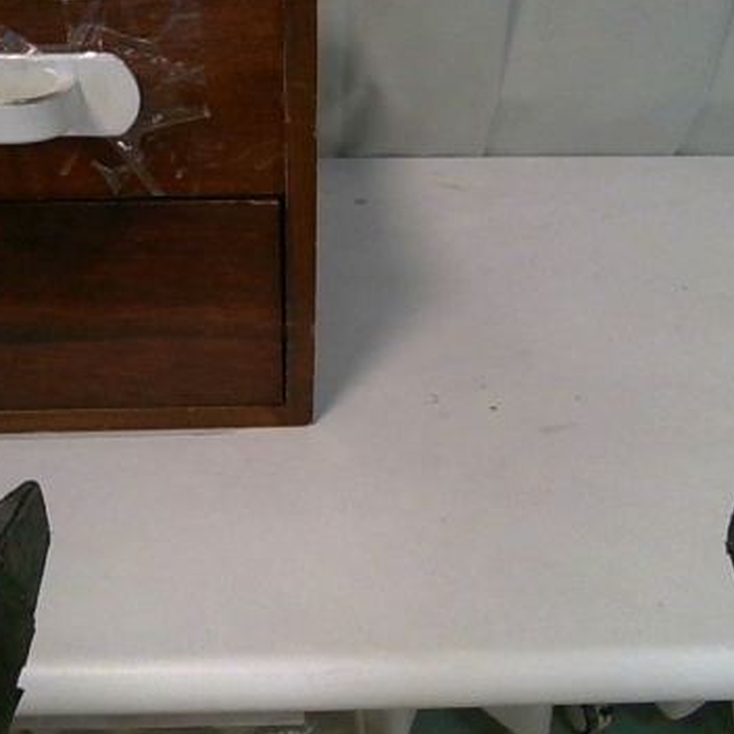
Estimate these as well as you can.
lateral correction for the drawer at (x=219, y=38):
left
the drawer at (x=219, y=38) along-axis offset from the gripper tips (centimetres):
23.0
